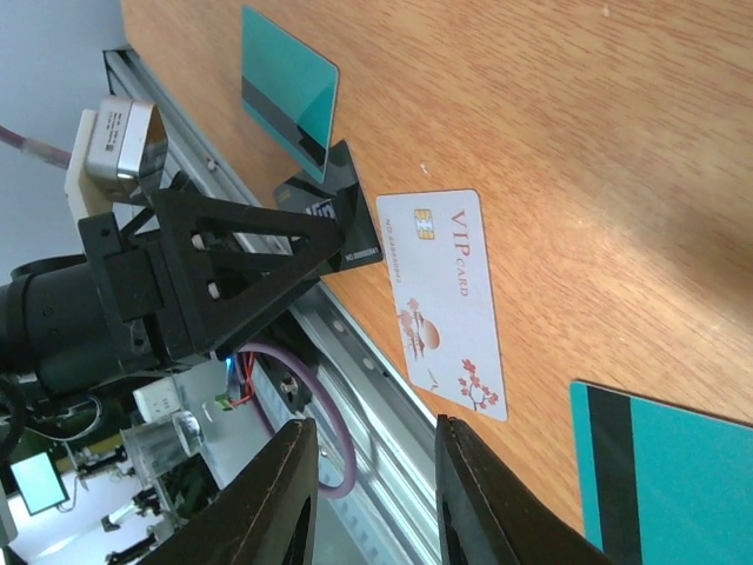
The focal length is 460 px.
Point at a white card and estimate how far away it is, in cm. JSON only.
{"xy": [432, 230], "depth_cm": 16.8}
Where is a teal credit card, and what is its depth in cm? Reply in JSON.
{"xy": [288, 81], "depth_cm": 21.4}
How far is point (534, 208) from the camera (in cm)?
13.2
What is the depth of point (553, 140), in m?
0.121
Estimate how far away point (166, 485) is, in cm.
312.6
